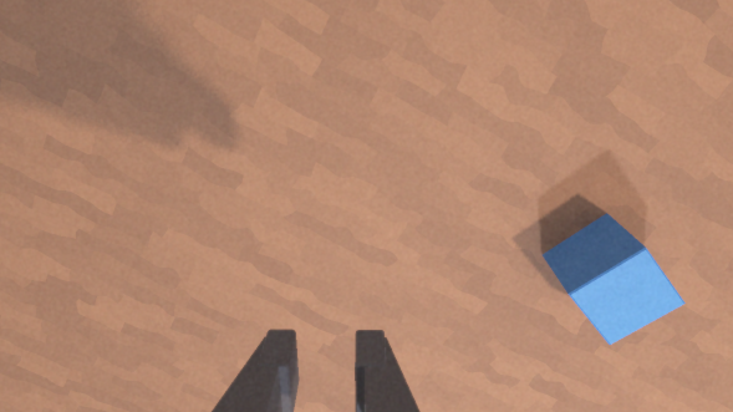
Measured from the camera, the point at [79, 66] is 215 millimetres away.
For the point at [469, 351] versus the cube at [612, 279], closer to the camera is the cube at [612, 279].
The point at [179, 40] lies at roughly 210 millimetres from the camera.
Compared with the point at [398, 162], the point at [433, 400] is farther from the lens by 61 millimetres.
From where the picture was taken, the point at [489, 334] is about 271 millimetres away.
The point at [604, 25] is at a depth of 204 millimetres.
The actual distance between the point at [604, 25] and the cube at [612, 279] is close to 113 millimetres.
